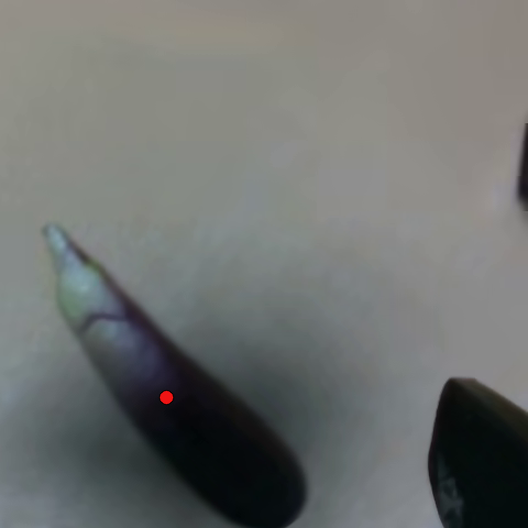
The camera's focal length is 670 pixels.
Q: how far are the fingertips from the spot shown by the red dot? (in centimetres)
Approximately 12.8 cm
